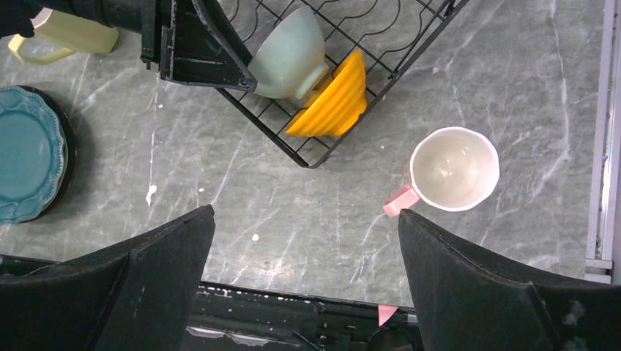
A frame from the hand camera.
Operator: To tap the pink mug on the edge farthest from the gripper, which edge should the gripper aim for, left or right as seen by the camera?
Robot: right
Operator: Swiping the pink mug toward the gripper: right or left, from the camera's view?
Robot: left
